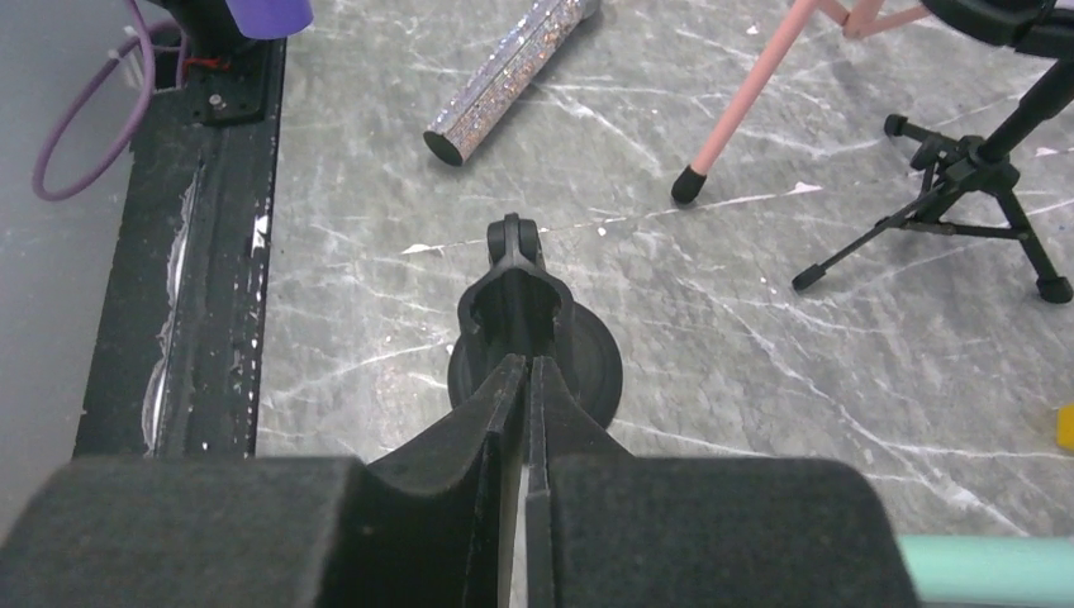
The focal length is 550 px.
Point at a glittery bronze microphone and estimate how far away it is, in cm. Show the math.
Pixel: (464, 123)
Edge pixels: (491, 55), (527, 86)
Size in the image = √((527 − 491)² + (86 − 55)²) = 48 px
Actual size ≈ 3.7 cm
Depth = focal length × actual size / size in the image = 550 × 3.7 / 48 = 42.4 cm
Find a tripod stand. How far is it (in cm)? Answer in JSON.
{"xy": [968, 165], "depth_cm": 32.3}
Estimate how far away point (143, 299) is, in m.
0.405
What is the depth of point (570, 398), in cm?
11.2
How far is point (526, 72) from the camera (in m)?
0.455
